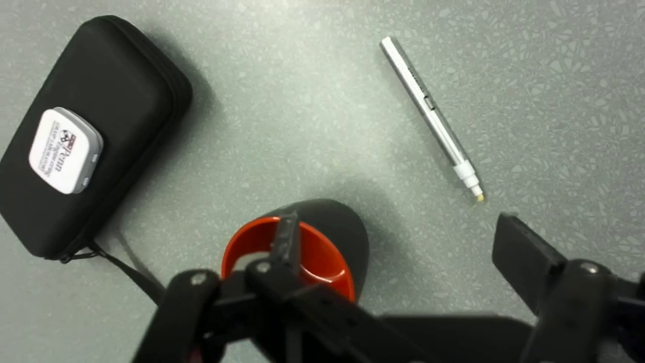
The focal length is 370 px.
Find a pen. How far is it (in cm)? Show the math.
Location: (433, 116)
Edges: (386, 38), (483, 200)
Size in the image = √((483 − 386)² + (200 − 38)²) = 189 px
Physical size ≈ 13.3 cm
Depth = focal length × physical size ÷ size in the image = 370 × 13.3 ÷ 189 = 26.0 cm
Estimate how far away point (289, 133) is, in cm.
29.9
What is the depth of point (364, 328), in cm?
8.2
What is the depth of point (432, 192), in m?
0.27
